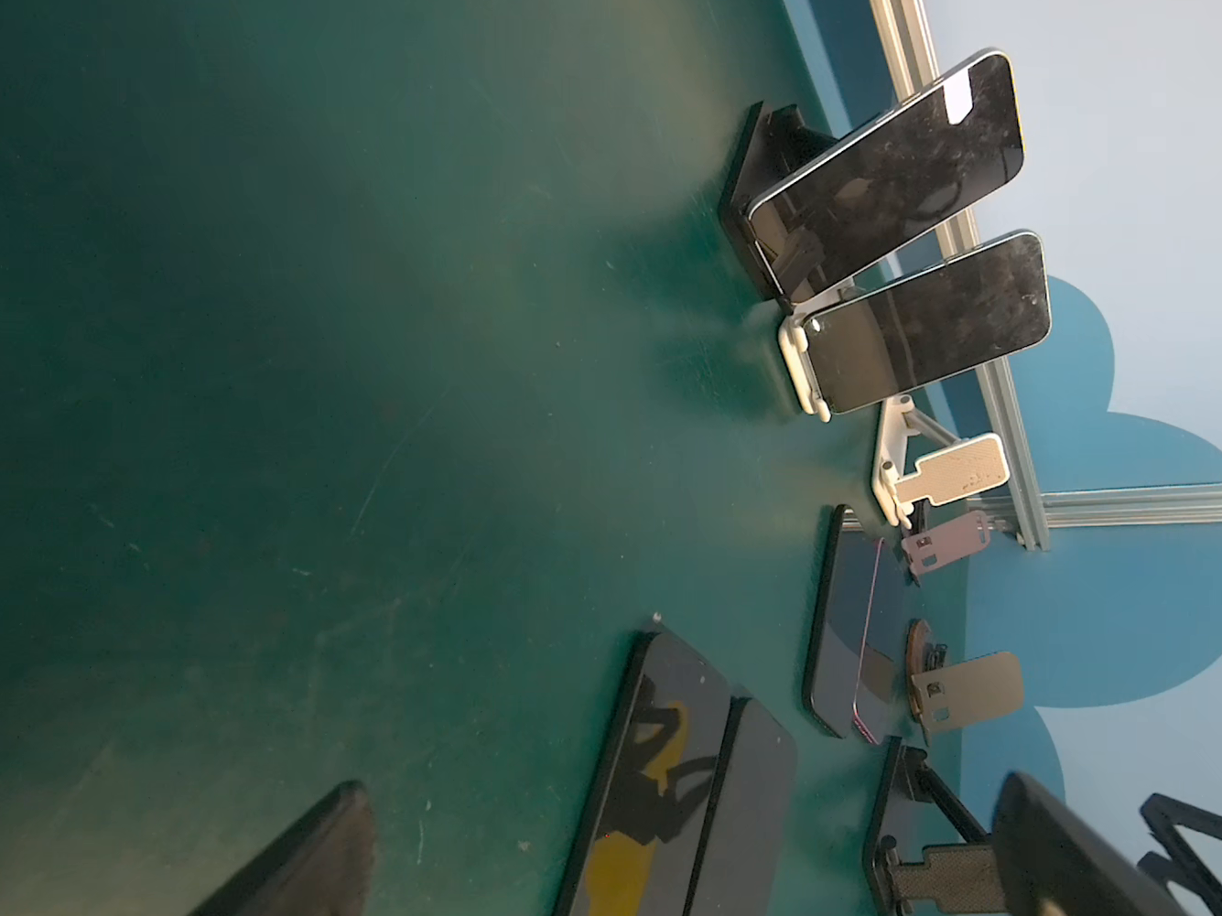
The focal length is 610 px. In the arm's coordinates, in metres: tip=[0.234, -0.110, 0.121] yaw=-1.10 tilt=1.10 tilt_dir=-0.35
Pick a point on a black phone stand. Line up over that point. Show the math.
Black phone stand: pixel (750, 184)
Spot straight below the gripper: (320, 709)
Offset right in the picture: about 0.206 m
Offset up in the picture: about 0.234 m
Picture right, in the arm's axes = (cos(yaw), sin(yaw)) = (cos(-1.10), sin(-1.10)) = (0.454, -0.891)
Picture up, in the arm's axes = (-sin(yaw), cos(yaw)) = (0.891, 0.454)
Move = offset right * picture right + offset up * picture up = 0.206 * (0.454, -0.891) + 0.234 * (0.891, 0.454) = (0.302, -0.077) m
New position = tip + move = (0.234, -0.110) + (0.302, -0.077) = (0.536, -0.187) m
Length of the move = sqrt(0.302^2 + (-0.077)^2) = 0.312 m
Lined up before moving (within 0.02 m)? 0.312 >= 0.02, so no
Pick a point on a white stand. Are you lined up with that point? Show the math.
White stand: pixel (799, 361)
Spot straight below the gripper: (320, 709)
Offset right in the picture: about 0.272 m
Offset up in the picture: about 0.151 m
Picture right, in the arm's axes = (cos(yaw), sin(yaw)) = (cos(-1.10), sin(-1.10)) = (0.454, -0.891)
Picture up, in the arm's axes = (-sin(yaw), cos(yaw)) = (0.891, 0.454)
Move = offset right * picture right + offset up * picture up = 0.272 * (0.454, -0.891) + 0.151 * (0.891, 0.454) = (0.258, -0.174) m
New position = tip + move = (0.234, -0.110) + (0.258, -0.174) = (0.492, -0.284) m
Length of the move = sqrt(0.258^2 + (-0.174)^2) = 0.311 m
Lined up (within 0.02 m)? 0.311 >= 0.02, so no
